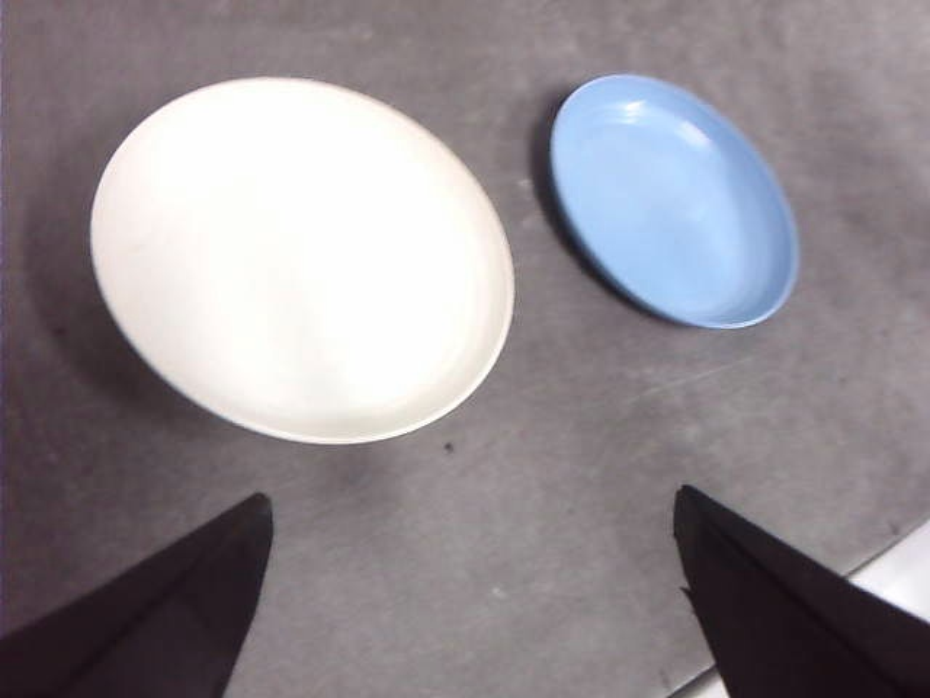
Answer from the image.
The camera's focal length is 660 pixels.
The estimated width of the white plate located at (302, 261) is 20.1 centimetres.
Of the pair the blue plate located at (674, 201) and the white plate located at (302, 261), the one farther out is the blue plate.
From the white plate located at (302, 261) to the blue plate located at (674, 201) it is 27.6 centimetres.
